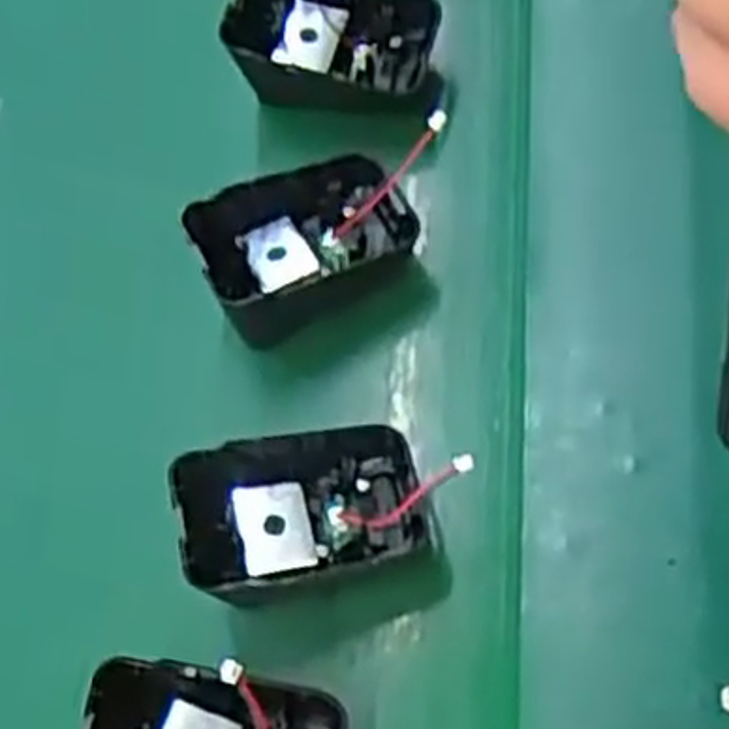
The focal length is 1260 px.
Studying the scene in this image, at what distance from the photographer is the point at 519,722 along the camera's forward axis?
34.9 cm

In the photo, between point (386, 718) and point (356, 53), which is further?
point (356, 53)

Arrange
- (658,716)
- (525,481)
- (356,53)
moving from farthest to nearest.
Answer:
1. (356,53)
2. (525,481)
3. (658,716)

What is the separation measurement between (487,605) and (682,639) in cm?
5.6

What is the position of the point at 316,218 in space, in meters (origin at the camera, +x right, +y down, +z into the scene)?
(-0.016, -0.048, 0.420)

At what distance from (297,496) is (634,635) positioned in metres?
0.103

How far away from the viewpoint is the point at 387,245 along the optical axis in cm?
41.4

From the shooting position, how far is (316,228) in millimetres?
421

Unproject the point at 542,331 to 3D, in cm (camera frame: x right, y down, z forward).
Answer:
(5.4, -1.0, 38.8)

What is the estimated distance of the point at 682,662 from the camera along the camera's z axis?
0.338 metres

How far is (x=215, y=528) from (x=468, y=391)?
0.304 feet

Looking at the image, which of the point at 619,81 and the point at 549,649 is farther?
the point at 619,81

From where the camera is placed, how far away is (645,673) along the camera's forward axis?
341mm

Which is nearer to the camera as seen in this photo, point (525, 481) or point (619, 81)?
point (525, 481)

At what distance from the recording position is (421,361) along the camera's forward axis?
15.75 inches

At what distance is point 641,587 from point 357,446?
9.2cm

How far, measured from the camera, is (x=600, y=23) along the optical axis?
0.439m

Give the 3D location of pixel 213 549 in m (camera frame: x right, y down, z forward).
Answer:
(-0.042, 0.052, 0.350)

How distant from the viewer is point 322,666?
0.367 meters

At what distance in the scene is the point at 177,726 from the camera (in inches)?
13.42

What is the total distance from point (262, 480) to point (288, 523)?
1.6 centimetres

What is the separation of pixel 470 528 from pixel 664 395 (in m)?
0.069

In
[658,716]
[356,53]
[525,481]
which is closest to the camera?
[658,716]
